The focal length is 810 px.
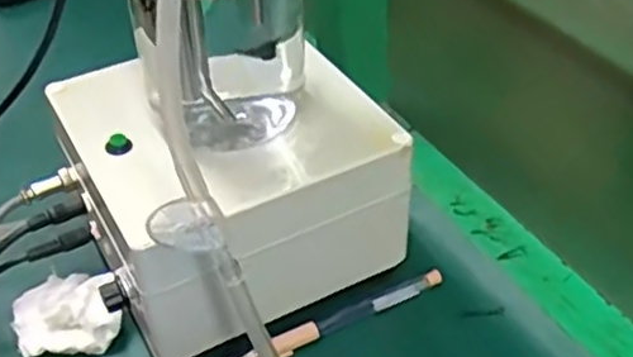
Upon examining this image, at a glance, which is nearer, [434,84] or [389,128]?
[389,128]

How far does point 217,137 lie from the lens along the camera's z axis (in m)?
0.429

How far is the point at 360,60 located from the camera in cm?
60.4

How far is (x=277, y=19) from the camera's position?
1.330ft

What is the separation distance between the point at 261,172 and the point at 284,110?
37mm

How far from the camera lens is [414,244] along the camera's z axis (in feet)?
1.641

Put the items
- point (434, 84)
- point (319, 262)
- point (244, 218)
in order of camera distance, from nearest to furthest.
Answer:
point (244, 218) < point (319, 262) < point (434, 84)

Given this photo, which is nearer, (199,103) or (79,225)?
(199,103)

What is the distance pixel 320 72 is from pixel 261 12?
0.064m

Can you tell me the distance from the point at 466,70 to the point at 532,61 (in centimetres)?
7.9

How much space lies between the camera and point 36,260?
0.468m

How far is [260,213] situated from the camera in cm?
39.6

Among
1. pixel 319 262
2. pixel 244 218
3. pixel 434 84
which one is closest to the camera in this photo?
pixel 244 218

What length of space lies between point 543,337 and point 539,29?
1.996 feet

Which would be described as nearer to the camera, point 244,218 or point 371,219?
point 244,218

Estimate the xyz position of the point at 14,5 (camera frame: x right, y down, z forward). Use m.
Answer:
(-0.287, -0.164, 0.759)

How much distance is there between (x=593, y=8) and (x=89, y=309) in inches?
21.12

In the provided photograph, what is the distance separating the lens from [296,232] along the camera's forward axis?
418mm

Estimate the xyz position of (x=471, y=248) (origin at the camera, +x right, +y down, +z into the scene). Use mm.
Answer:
(97, 44, 506)

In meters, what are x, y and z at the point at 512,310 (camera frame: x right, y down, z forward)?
(0.113, 0.076, 0.468)

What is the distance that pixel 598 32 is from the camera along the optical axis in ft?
2.326

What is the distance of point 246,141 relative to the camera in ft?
1.388

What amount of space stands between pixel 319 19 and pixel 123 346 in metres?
0.261
